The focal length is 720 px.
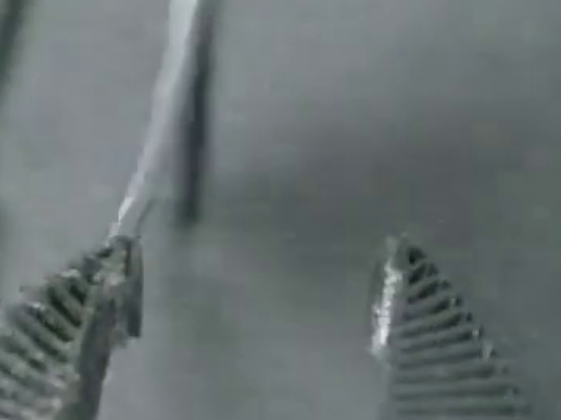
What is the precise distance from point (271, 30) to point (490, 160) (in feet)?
0.157

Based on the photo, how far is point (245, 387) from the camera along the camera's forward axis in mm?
152

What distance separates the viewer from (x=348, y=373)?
0.496 ft

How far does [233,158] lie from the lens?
141 mm

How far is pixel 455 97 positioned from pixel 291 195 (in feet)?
0.116

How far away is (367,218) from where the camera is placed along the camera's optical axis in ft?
0.472

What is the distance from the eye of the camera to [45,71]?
5.38 inches

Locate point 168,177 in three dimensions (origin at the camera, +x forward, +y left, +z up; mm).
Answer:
(142, 22, 6)

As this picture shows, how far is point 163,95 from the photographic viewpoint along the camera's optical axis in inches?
5.42

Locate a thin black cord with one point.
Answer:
[180, 30]

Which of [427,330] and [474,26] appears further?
[474,26]

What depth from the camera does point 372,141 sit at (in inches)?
5.52

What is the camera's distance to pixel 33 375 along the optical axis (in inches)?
3.61

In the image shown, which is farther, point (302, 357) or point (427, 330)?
point (302, 357)

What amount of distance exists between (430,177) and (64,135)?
7.2 cm

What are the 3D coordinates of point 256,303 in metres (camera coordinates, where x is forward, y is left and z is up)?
(0.148, 0.005, -0.019)

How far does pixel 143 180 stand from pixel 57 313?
0.146ft
